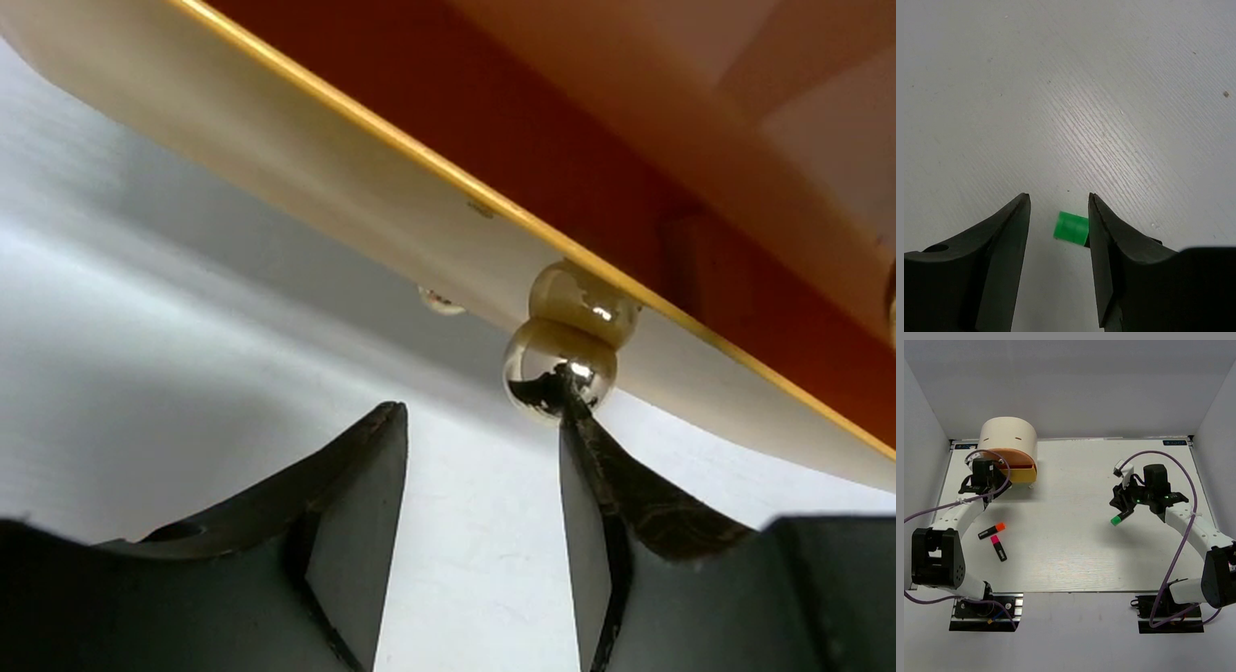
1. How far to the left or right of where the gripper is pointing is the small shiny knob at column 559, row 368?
Measured left/right from the fingertips, the small shiny knob at column 559, row 368 sits 0.017 m right.
